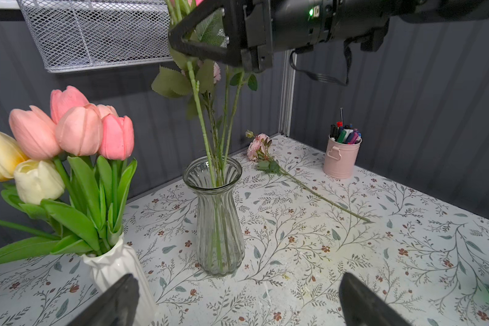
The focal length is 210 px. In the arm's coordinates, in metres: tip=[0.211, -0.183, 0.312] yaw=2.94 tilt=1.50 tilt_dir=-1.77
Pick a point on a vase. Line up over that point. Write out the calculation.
Vase: pixel (219, 239)
Going straight down, the gripper lands: below the picture
Error right in the picture ~ -0.041 m
Error up in the picture ~ 0.196 m
Picture right, in the arm's axes = (cos(yaw), sin(yaw)) = (cos(2.94), sin(2.94)) = (-0.980, 0.200)
Picture up, in the arm's axes = (-sin(yaw), cos(yaw)) = (-0.200, -0.980)
Move = error right * picture right + error up * picture up = -0.041 * (-0.980, 0.200) + 0.196 * (-0.200, -0.980) = (0.001, -0.200) m
New position = tip + move = (0.211, -0.183) + (0.001, -0.200) = (0.212, -0.383) m
Length of the move = sqrt(0.001**2 + (-0.200)**2) = 0.200 m
Lined up before the move (within 0.02 m)? 0.200 >= 0.02, so no
